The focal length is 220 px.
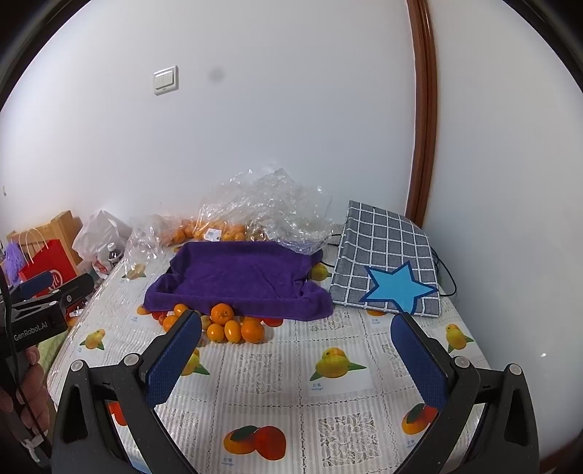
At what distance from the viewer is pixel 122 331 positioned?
0.342 meters

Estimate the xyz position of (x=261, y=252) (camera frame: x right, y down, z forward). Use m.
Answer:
(-0.089, 0.010, 0.568)

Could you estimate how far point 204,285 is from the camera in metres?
0.475

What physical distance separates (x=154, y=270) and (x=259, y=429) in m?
0.481

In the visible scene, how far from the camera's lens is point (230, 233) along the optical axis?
62.2 centimetres

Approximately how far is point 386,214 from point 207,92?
641mm

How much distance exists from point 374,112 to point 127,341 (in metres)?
0.863

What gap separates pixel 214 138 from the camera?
0.593m

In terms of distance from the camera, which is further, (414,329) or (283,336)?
(283,336)

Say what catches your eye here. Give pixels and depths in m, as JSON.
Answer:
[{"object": "tray", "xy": [237, 277], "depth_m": 0.500}]

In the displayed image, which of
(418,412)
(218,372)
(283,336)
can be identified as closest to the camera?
(418,412)

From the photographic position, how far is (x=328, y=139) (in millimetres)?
611

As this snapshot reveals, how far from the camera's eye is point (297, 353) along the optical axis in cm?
34.1

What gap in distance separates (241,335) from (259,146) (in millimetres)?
522

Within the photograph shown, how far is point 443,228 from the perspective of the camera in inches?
22.24

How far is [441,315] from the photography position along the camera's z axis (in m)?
0.382

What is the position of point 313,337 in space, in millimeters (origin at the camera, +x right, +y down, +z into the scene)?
(31, 155, 368)

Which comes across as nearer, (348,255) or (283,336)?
(283,336)
